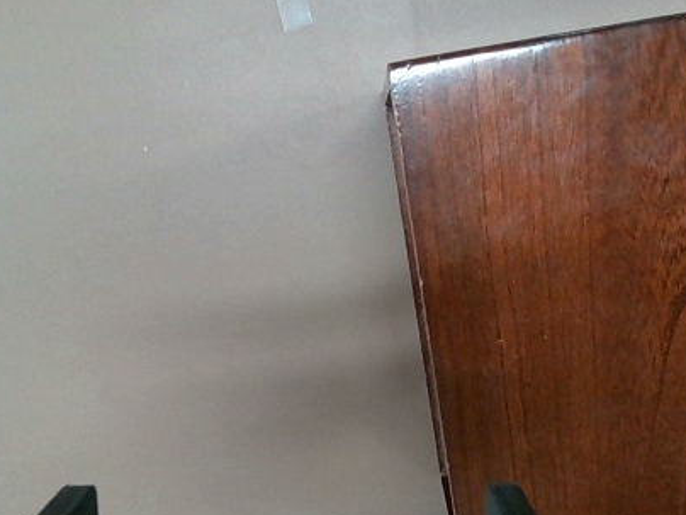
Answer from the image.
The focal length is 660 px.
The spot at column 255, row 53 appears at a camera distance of 53.2 centimetres.
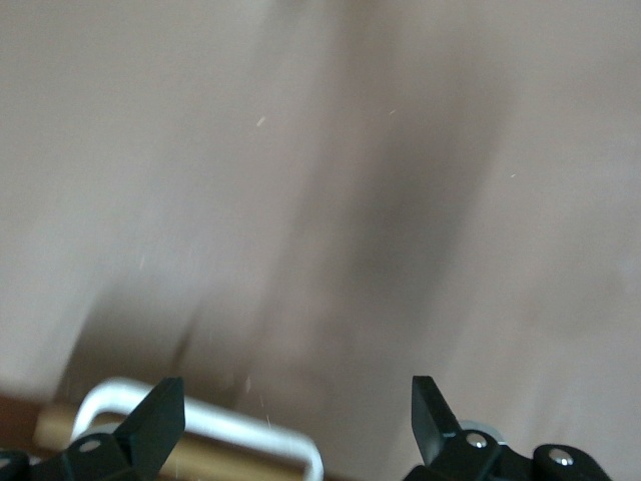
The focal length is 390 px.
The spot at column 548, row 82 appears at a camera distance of 48.3 centimetres.
